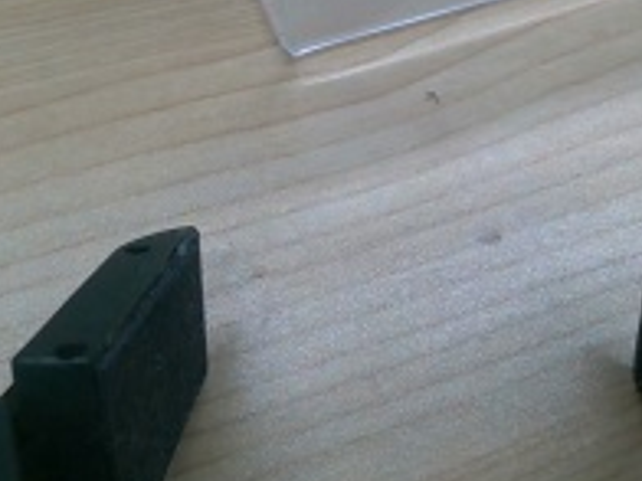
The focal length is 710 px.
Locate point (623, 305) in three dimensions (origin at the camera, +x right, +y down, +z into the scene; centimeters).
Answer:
(6.6, 1.4, 15.3)

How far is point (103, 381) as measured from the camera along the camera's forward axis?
0.245 ft

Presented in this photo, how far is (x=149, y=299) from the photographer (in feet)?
0.288

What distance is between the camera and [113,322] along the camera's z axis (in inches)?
3.17

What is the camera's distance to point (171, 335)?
0.310ft

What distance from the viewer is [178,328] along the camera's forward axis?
98 millimetres

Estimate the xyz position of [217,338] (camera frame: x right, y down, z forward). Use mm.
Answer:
(-21, 20, 149)

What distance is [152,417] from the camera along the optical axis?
0.088 meters

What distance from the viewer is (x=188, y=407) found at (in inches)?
4.26

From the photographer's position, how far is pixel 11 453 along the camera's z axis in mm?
66

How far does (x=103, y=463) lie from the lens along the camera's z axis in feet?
0.253
